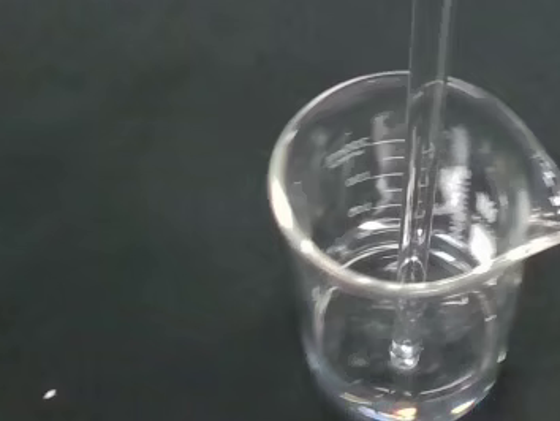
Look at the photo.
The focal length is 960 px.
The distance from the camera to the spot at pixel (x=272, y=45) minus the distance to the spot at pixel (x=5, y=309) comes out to 6cm.
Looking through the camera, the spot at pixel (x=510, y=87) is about 37cm away.
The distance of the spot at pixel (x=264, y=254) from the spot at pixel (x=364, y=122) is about 9cm.
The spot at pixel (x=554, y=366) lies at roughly 31cm from the camera.
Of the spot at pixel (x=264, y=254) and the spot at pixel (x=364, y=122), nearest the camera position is the spot at pixel (x=364, y=122).
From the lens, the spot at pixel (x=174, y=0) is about 41cm away.
